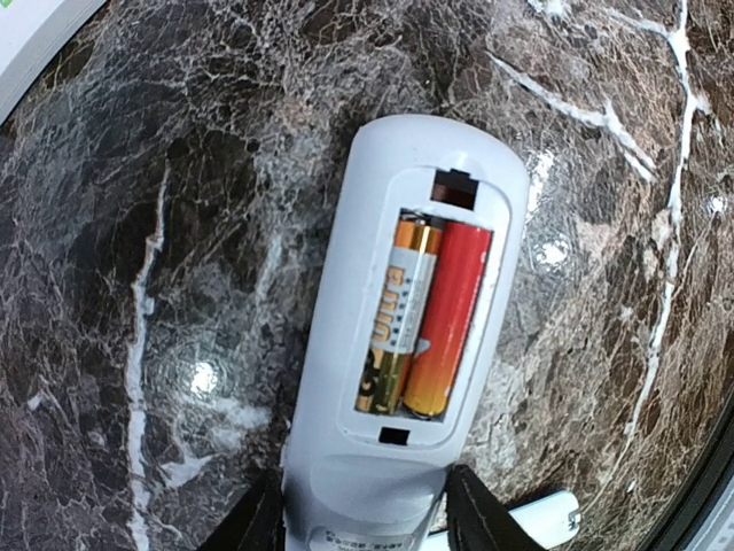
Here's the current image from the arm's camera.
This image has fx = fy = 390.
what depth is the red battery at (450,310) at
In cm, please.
8.0
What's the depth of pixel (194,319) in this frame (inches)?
3.8
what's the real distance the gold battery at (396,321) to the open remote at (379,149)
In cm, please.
3.6
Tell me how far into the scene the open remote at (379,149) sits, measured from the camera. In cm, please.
7.9
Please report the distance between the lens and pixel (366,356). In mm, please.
80
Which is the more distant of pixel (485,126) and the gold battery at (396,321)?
pixel (485,126)
